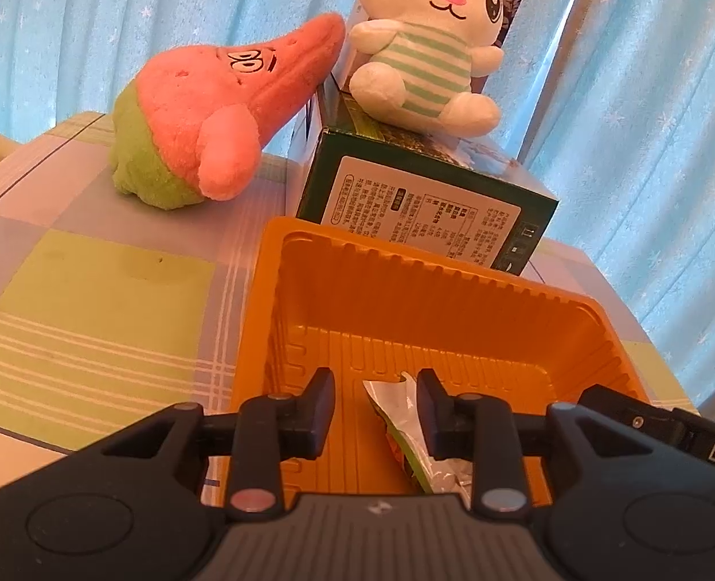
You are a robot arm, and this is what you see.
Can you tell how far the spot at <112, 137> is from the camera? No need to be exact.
About 42 cm.
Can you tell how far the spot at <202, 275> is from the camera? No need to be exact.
About 31 cm.
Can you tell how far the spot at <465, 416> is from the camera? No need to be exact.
About 10 cm.
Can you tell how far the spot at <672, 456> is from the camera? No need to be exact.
About 6 cm.
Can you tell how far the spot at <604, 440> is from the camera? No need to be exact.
About 8 cm.
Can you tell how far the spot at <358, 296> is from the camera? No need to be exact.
About 29 cm.
